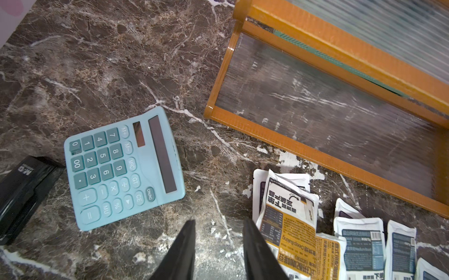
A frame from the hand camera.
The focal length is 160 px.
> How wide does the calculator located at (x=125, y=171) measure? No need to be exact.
In reality, the calculator located at (x=125, y=171) is 144 mm wide.
